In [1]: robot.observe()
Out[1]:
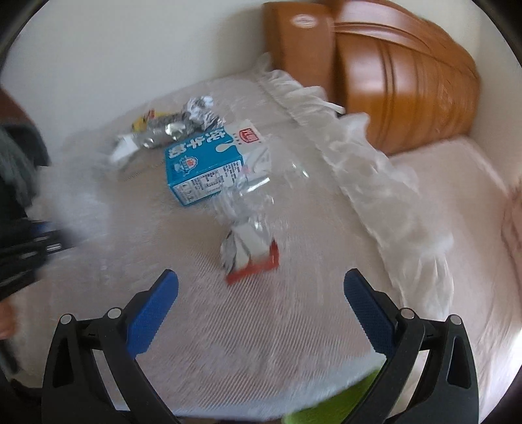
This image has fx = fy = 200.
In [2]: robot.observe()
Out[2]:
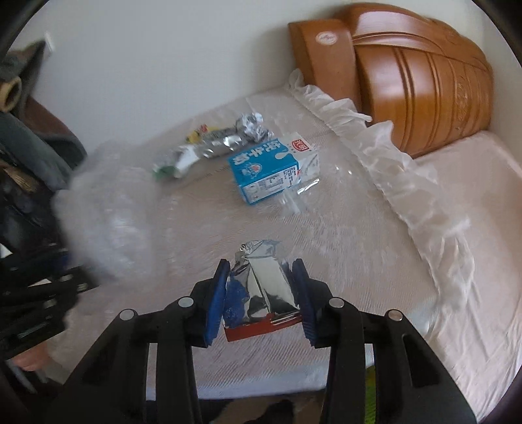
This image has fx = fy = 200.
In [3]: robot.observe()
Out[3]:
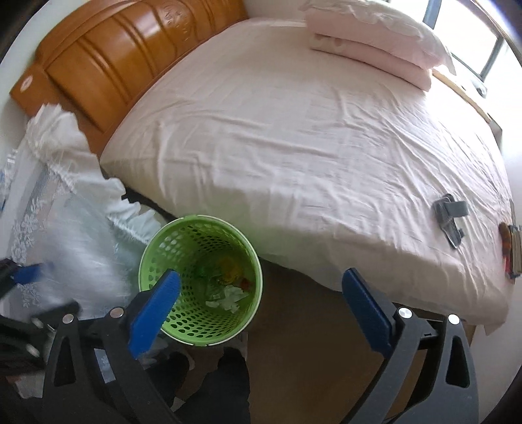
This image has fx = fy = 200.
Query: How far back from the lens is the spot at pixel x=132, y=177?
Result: 52.2 cm
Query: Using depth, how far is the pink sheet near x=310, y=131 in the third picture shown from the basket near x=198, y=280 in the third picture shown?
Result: 54.1 cm
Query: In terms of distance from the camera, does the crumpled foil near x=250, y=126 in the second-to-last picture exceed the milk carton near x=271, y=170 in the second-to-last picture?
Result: Yes
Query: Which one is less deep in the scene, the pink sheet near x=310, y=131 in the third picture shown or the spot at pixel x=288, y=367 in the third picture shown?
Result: The pink sheet near x=310, y=131 in the third picture shown
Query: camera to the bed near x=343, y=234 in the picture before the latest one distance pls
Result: 20.9 cm
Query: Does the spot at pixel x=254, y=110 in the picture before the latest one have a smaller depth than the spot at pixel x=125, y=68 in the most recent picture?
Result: Yes
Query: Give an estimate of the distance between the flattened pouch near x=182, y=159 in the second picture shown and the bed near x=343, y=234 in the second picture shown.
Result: 25.1 cm
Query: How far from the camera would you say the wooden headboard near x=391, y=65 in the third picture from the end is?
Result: 35.4 cm
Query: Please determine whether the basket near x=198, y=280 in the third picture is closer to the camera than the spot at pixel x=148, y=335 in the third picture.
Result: No
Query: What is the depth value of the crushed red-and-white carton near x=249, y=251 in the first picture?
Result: 14.4 cm
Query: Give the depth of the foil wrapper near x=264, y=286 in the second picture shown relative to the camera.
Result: 9.6 cm
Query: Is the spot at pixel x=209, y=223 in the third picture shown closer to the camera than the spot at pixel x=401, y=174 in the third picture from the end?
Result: No
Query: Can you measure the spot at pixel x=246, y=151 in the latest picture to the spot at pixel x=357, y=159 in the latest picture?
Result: 28.7 cm
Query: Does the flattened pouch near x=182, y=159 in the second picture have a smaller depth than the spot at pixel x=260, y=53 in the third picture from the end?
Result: Yes
